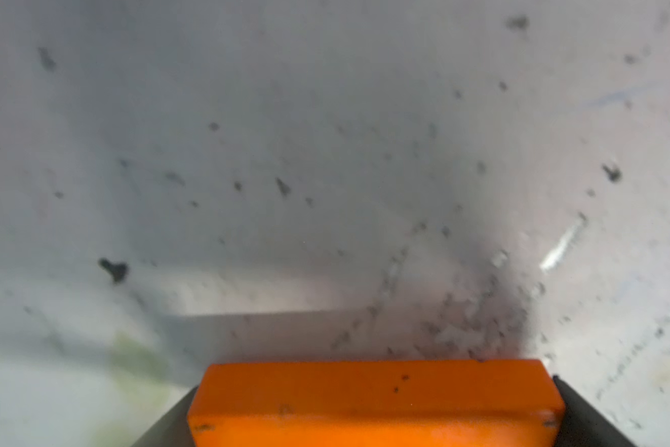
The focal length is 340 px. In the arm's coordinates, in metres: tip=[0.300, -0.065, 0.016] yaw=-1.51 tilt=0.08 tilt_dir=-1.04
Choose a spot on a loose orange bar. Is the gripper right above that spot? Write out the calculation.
Loose orange bar: pixel (375, 420)
Spot straight below the gripper: (377, 387)
Offset right in the image ≈ -0.001 m
Offset up in the image ≈ 0.011 m, ignoring height (the point only appears below the landing spot because of the viewpoint)
Image right, in the arm's axes = (cos(yaw), sin(yaw)) = (cos(-1.51), sin(-1.51)) = (0.061, -0.998)
Image up, in the arm's axes = (-sin(yaw), cos(yaw)) = (0.998, 0.061)
Move = offset right * image right + offset up * image up = -0.001 * (0.061, -0.998) + 0.011 * (0.998, 0.061) = (0.011, 0.002) m
Target = tip + move = (0.300, -0.065) + (0.011, 0.002) = (0.311, -0.063) m
Length of the move = sqrt(0.011^2 + 0.002^2) = 0.011 m
Lined up (within 0.02 m)? 0.011 < 0.02, so yes
